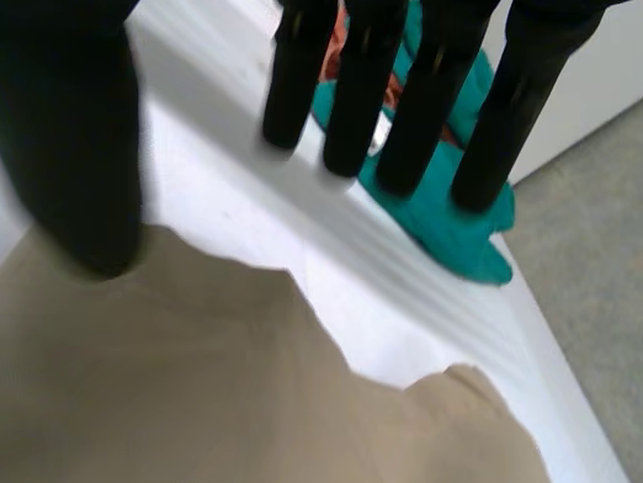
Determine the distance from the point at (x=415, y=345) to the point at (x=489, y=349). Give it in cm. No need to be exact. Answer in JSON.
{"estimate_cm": 15}

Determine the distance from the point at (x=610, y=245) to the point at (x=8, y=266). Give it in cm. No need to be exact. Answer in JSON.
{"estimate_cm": 79}

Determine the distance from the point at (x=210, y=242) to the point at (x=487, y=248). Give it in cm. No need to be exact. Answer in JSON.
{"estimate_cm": 37}

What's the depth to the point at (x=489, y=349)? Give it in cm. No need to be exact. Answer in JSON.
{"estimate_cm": 45}

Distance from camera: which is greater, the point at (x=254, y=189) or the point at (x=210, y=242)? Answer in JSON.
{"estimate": "point at (x=254, y=189)"}

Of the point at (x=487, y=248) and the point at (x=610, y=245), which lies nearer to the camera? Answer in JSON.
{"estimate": "point at (x=487, y=248)"}

